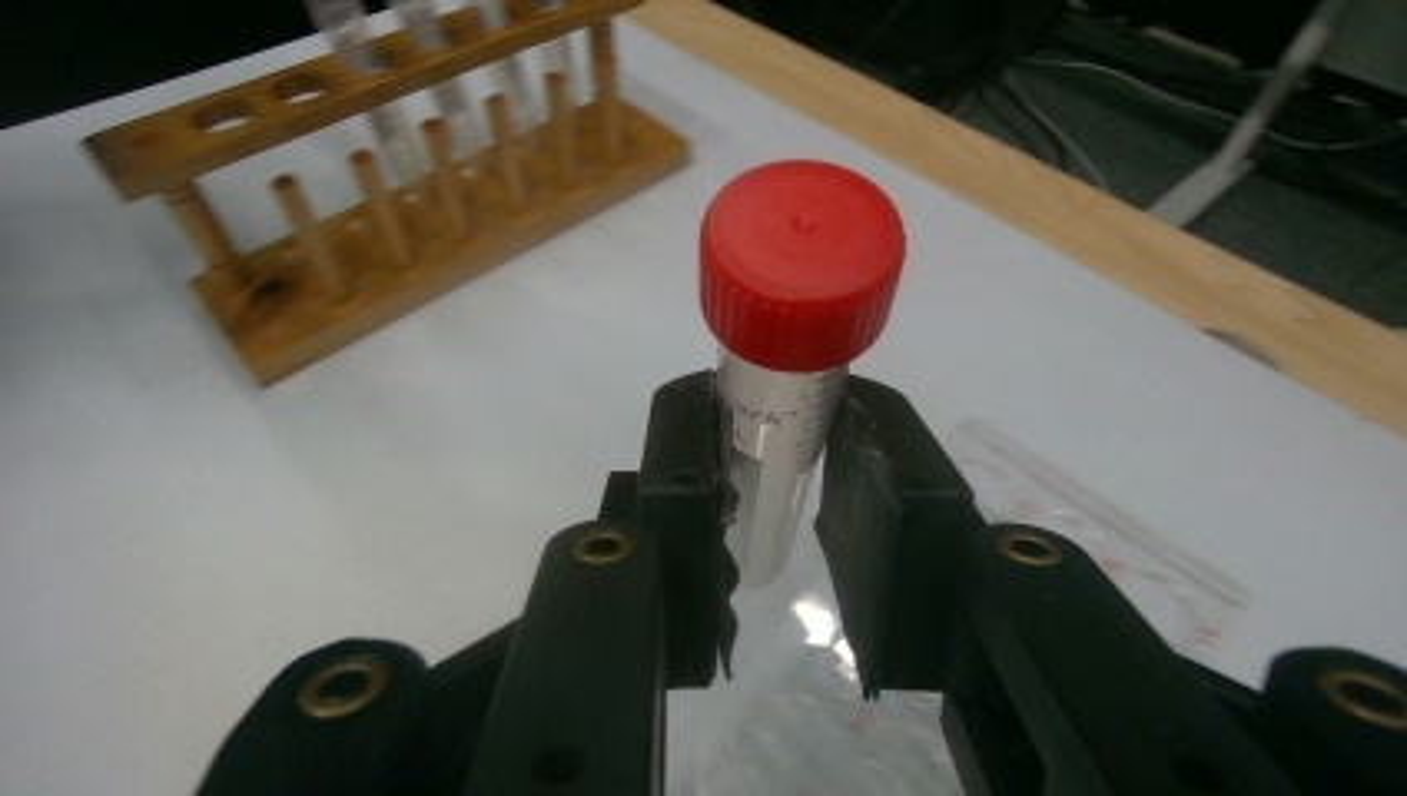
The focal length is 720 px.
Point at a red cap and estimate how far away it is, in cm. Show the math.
Position in the image: (804, 227)
Endpoints: (803, 160), (803, 369)
Span in pixels = 369 - 160 = 209 px
Physical span ~ 1.8 cm
Distance = focal length * physical span / span in pixels = 720 * 1.8 / 209 = 6.2 cm
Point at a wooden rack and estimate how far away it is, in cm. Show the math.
Position in the image: (300, 293)
Endpoints: (365, 74), (442, 293)
Span in pixels = sqrt((442 - 365)**2 + (293 - 74)**2) = 232 px
Physical span ~ 9.2 cm
Distance = focal length * physical span / span in pixels = 720 * 9.2 / 232 = 28.6 cm
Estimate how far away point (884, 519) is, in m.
0.076
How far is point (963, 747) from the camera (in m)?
0.072
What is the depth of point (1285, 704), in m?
0.057
